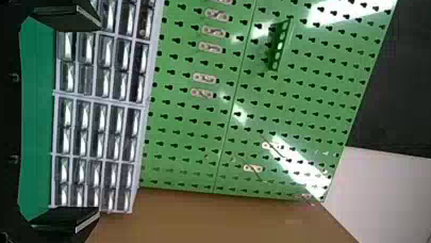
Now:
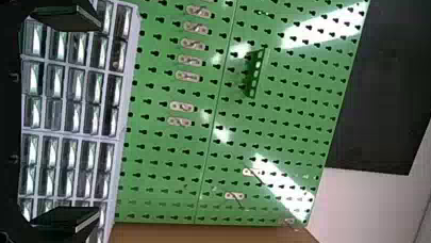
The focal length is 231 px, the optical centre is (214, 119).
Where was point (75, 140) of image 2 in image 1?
[104, 105]
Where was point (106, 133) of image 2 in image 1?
[133, 99]
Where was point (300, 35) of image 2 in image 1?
[328, 6]
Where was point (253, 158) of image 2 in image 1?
[273, 132]
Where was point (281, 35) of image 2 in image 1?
[308, 6]
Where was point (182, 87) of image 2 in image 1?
[205, 59]
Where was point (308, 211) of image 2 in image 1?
[325, 188]
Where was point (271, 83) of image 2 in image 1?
[295, 56]
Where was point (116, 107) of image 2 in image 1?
[142, 74]
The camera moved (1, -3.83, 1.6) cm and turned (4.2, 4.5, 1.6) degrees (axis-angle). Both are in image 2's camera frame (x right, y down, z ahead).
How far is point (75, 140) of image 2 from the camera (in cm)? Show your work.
In image 1: (104, 105)
Lens distortion: small
Corrected for the turn = (104, 105) rotated by (-4.2, -4.5, -1.6) degrees = (81, 125)
Disparity in y = 125 - 140 = -15 px
Pixels from centre = 125 - 119 = 6 px
Depth = (focal length · move down - pixels from centre · move ahead) / disparity = (231 · (-3.83) - 6 · 1.6) / (-15) = (-884.73 - 9.6) / (-15) = -894.33 / (-15) = 59.6 cm
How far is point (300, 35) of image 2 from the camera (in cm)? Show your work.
In image 1: (328, 6)
Lens distortion: small
Corrected for the turn = (328, 6) rotated by (-4.2, -4.5, -1.6) degrees = (300, 27)
Disparity in y = 27 - 35 = -8 px, too small to triangulate
Estimated depth ≈ 83.2 cm
